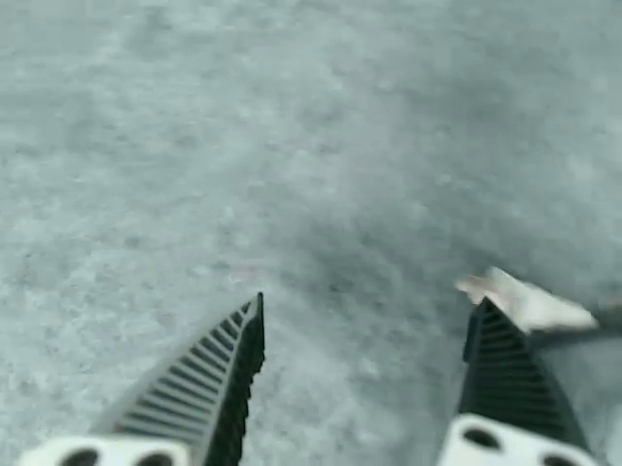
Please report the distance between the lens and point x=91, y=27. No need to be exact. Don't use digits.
Six inches
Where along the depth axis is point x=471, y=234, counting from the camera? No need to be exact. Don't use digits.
Seven inches
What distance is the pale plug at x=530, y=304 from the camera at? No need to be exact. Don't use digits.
Seven inches
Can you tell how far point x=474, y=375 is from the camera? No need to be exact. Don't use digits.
Four inches
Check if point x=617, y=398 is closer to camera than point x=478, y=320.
No
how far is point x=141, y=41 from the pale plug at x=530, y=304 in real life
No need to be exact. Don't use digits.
Seven inches
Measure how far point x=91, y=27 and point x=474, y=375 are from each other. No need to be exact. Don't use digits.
Seven inches
